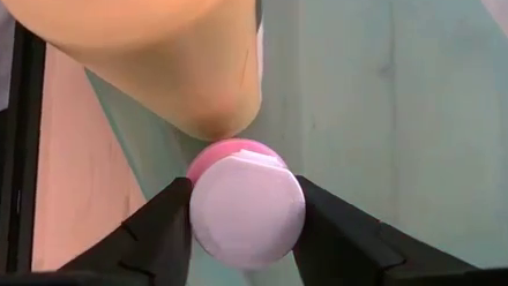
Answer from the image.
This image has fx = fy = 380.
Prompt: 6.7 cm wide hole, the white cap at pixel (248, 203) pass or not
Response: yes

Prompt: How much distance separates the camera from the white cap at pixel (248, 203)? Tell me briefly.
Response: Around 8.7 cm.

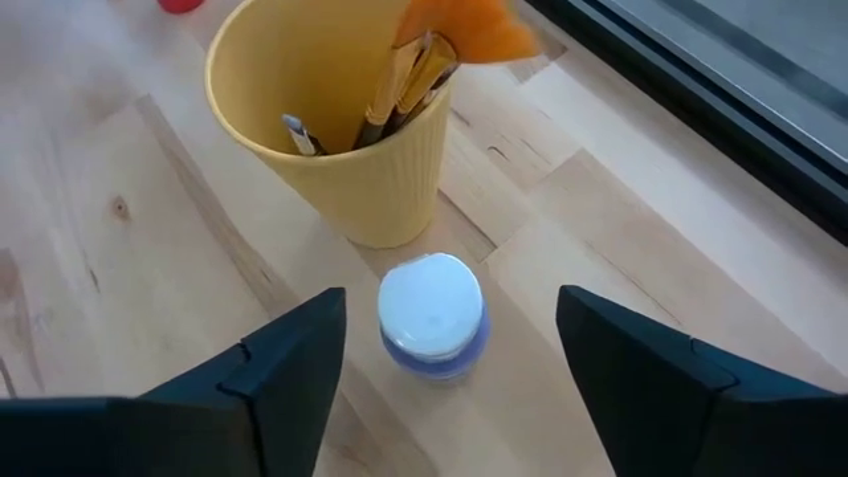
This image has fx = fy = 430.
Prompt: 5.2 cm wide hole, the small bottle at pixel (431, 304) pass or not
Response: yes

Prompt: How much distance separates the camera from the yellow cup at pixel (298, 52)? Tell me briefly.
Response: Around 16.7 cm.

